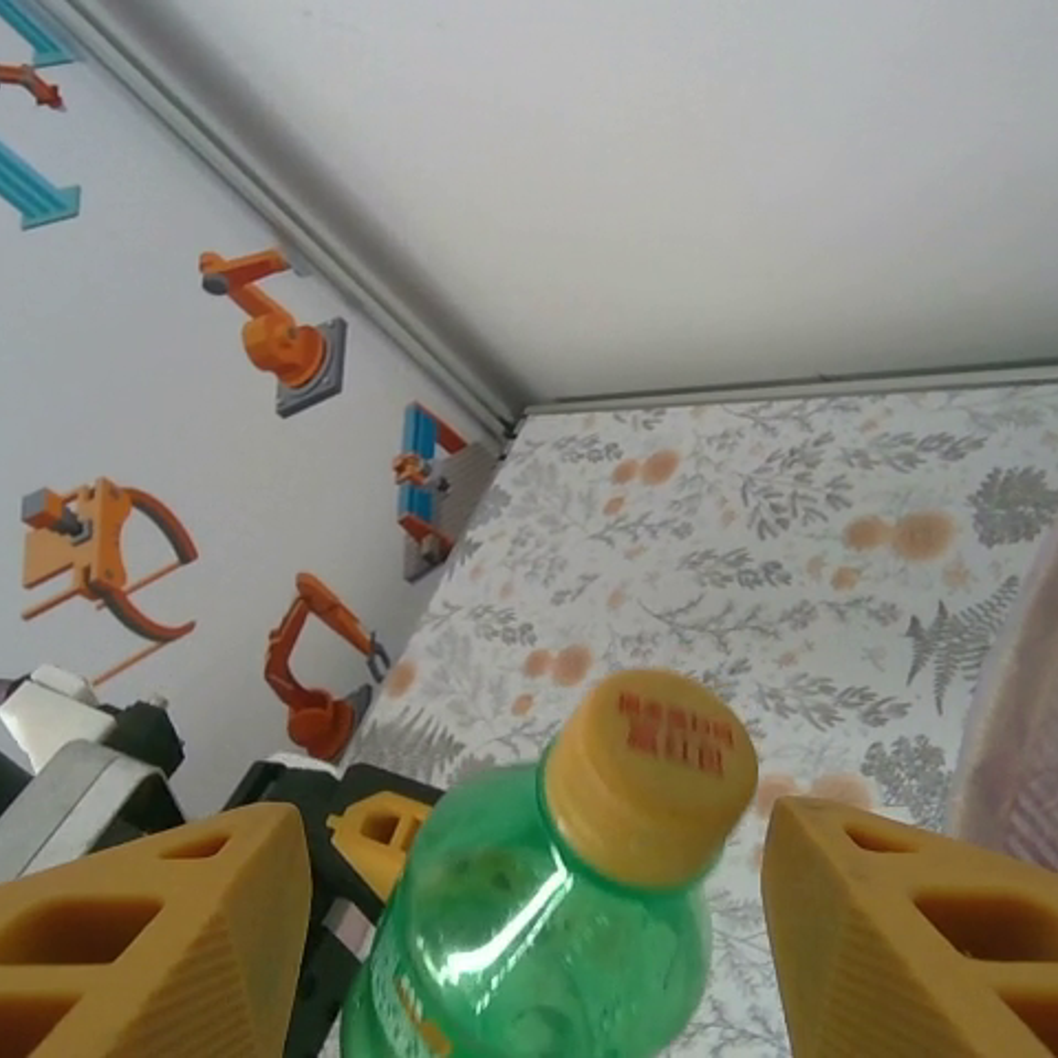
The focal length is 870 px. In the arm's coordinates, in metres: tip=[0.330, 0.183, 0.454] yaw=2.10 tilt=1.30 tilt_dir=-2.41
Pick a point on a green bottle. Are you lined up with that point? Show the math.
Green bottle: pixel (545, 924)
Spot straight below the gripper: (643, 905)
Offset right in the picture ≈ -0.020 m
Offset up in the picture ≈ 0.004 m
Picture right, in the arm's axes = (cos(yaw), sin(yaw)) = (cos(2.10), sin(2.10)) = (-0.505, 0.863)
Picture up, in the arm's axes = (-sin(yaw), cos(yaw)) = (-0.863, -0.505)
Move = offset right × picture right + offset up × picture up = -0.020 × (-0.505, 0.863) + 0.004 × (-0.863, -0.505) = (0.007, -0.019) m
Goal = tip + move = (0.330, 0.183) + (0.007, -0.019) = (0.337, 0.164) m
Distance to move = √(0.007² + (-0.019)²) = 0.02025 m
Lined up (within 0.02 m)? 0.02025 ≥ 0.02, so no
